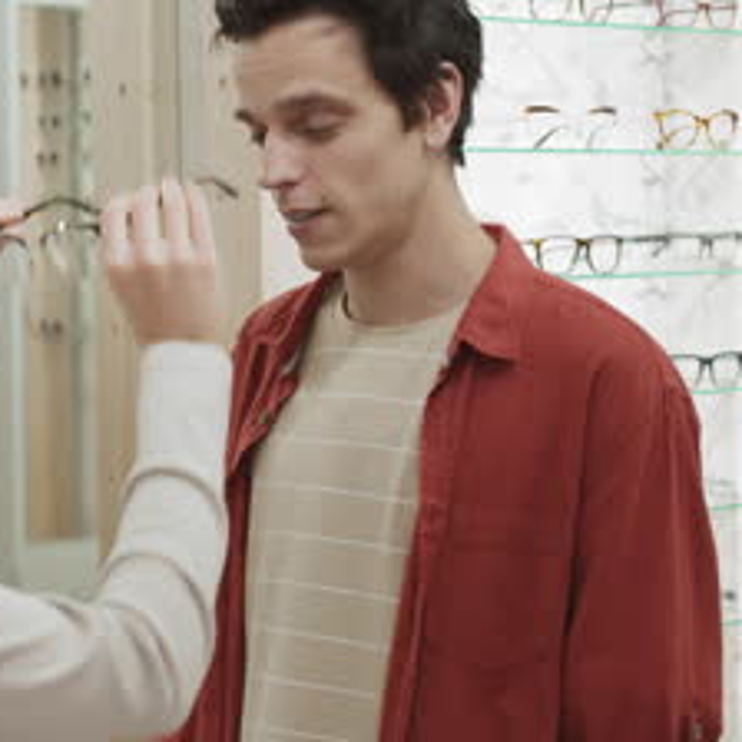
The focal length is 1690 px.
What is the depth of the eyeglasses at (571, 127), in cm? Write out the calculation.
Edges: (526, 116), (619, 111)
Physical size ≈ 21.1 cm
Apparent size = √((619 − 526)² + (116 − 111)²) = 93 px
Depth = focal length × physical size / apparent size = 1690 × 21.1 / 93 = 383.4 cm
